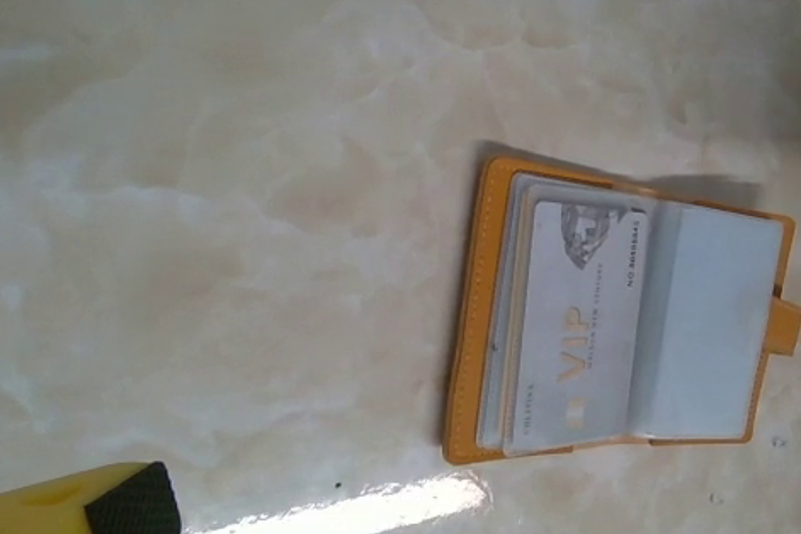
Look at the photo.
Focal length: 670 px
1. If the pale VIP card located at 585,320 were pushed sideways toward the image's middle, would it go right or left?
left
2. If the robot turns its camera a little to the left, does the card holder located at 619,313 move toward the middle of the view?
no
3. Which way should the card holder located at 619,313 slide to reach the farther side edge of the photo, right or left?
left
